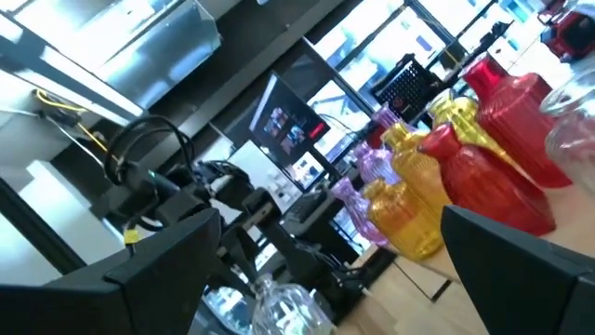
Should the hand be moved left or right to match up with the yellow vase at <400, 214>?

right

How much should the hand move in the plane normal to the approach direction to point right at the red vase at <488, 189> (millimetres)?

138mm to the right; 44mm down

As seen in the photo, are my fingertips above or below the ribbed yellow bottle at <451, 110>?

below

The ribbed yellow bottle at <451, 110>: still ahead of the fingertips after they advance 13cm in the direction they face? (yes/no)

yes

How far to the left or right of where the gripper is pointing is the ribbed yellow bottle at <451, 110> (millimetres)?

158mm to the right

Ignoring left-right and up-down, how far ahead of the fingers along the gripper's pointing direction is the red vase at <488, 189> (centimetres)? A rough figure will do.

~12cm

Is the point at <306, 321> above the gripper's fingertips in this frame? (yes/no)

no

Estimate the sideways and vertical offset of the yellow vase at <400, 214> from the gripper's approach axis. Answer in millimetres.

93mm to the right; 104mm down

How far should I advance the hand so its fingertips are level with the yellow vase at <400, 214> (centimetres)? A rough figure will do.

~19cm

